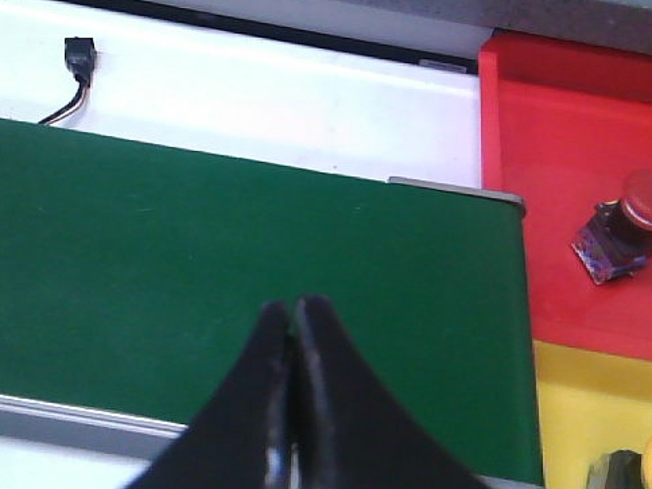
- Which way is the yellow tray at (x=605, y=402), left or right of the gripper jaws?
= right
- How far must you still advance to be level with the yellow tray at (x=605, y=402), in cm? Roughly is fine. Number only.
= 21
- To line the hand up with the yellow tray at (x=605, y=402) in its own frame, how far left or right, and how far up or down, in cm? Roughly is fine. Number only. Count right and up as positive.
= [17, -18]
